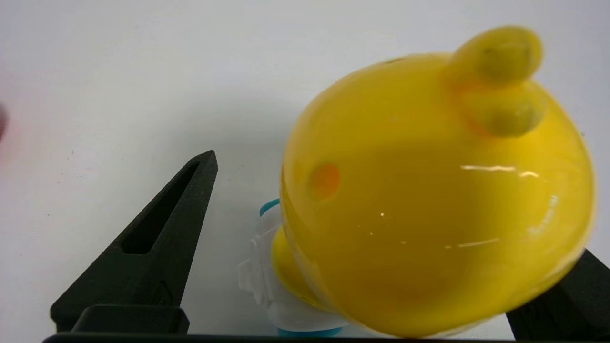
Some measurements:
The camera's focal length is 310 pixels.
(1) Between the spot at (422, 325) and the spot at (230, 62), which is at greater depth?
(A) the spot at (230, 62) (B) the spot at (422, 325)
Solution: (A) the spot at (230, 62)
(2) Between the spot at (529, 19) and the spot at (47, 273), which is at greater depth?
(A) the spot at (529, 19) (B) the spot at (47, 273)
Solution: (A) the spot at (529, 19)
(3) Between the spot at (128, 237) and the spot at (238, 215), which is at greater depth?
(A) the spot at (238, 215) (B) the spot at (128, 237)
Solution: (A) the spot at (238, 215)
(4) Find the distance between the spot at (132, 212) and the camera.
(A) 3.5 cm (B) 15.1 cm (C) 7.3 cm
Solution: (B) 15.1 cm
